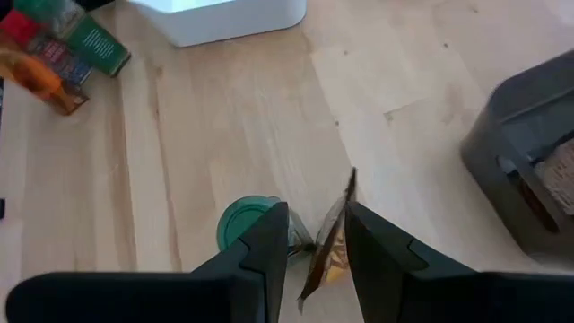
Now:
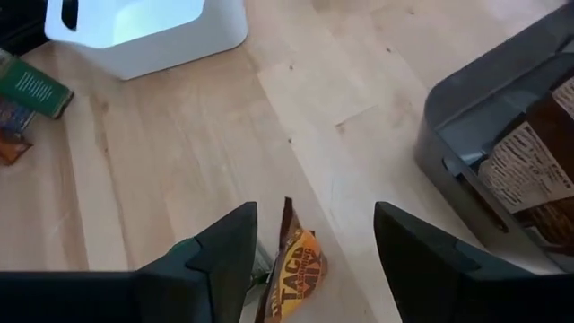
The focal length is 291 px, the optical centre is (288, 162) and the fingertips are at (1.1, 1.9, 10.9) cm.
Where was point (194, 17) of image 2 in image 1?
out of view
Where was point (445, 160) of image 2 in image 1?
[499, 156]
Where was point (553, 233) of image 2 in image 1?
out of view
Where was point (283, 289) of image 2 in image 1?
[332, 255]
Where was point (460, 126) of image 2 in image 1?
[521, 125]
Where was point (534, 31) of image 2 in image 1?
out of view
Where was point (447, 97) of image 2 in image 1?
[514, 93]
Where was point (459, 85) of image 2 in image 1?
[528, 83]
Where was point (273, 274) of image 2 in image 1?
[327, 245]
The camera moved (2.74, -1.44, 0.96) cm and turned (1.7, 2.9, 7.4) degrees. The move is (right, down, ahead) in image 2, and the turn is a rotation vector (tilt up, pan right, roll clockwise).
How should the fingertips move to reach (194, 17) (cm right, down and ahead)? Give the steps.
Match in image 1: out of view, so can't triangulate
Depth ≈ 28.5 cm
Right of the camera = (x − centre x) × depth / focal length = (194 − 288) × 28.5 / 291 = -9.2 cm
Down from the camera = (y − centre y) × depth / focal length = (17 − 162) × 28.5 / 291 = -14.2 cm
Offset = (right, down, depth) − fingertips = (-9.2, -14.2, 28.5) − (1.1, 1.9, 10.9) = (-10.3, -16.1, 17.6) cm
Between the fingers? no
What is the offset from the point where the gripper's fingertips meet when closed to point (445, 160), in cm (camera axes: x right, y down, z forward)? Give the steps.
Match in image 1: (499, 156)
Lens distortion: small
With the camera's turn undone = (499, 156) rotated by (-1.7, -2.9, -7.4) degrees = (475, 139)
Disparity in x = 475 − 445 = 30 px
Pixels from centre = 475 − 288 = 187 px
Depth = (focal length × move right − pixels from centre × move ahead) / disparity = (291 × 2.74 − 187 × 0.96) / 30 = (797.34 − 179.52) / 30 = 617.82 / 30 = 20.6 cm
Right of the camera = (x − centre x) × depth / focal length = (445 − 288) × 20.6 / 291 = 11.1 cm
Down from the camera = (y − centre y) × depth / focal length = (160 − 162) × 20.6 / 291 = -0.1 cm
Offset = (right, down, depth) − fingertips = (11.1, -0.1, 20.6) − (1.1, 1.9, 10.9) = (10.0, -2.0, 9.7) cm
Between the fingers? no
